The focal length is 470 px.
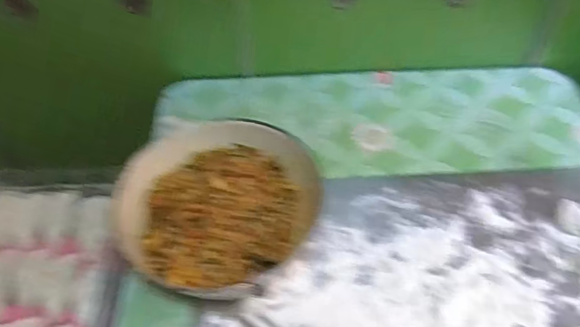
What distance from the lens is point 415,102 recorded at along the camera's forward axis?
26.67 inches

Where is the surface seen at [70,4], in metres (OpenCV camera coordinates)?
(-0.325, -0.235, 0.696)

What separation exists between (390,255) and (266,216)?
5.53 inches

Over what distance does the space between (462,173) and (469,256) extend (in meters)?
0.130

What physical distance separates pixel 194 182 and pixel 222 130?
70 millimetres

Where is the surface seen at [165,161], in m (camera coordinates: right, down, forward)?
(-0.132, -0.002, 0.505)

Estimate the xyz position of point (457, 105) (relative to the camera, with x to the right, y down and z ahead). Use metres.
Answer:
(0.242, -0.084, 0.677)

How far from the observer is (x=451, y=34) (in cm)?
79.3

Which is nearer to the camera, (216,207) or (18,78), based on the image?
(216,207)

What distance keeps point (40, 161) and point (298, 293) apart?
490 millimetres

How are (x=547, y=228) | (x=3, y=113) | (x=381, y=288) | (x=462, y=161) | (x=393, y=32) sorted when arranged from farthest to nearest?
(x=393, y=32), (x=3, y=113), (x=462, y=161), (x=547, y=228), (x=381, y=288)

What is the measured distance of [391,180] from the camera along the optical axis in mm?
580

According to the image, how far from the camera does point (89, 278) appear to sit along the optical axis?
0.519 meters

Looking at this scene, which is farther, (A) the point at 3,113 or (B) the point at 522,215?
(A) the point at 3,113

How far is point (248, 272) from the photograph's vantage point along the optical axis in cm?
45.0

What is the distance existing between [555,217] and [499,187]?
0.225 feet

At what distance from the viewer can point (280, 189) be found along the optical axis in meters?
0.525

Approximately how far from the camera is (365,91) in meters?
0.685

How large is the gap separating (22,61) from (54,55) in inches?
1.83

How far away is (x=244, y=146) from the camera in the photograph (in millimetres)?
534

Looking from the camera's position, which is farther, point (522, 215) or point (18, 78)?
point (18, 78)

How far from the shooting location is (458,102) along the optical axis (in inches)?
26.82

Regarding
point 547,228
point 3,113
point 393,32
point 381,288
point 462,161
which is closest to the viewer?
point 381,288
